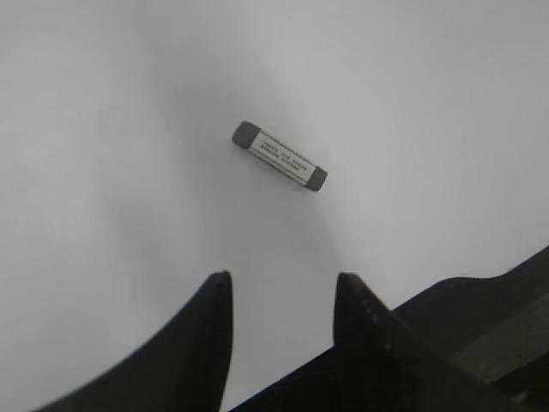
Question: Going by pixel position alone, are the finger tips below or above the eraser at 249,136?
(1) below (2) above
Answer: (1)

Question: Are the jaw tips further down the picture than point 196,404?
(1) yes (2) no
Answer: (2)

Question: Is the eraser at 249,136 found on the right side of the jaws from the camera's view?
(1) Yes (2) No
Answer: (2)

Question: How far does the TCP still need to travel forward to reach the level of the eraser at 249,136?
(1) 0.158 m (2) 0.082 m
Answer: (1)

